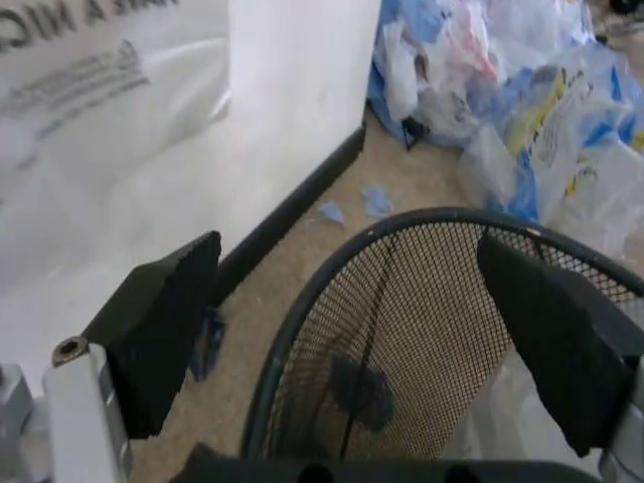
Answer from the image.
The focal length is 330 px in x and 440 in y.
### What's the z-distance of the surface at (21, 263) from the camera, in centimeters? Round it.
The depth is 18 cm.

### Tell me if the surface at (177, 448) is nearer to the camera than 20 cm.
No

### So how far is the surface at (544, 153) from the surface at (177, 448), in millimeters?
It's about 660 mm.

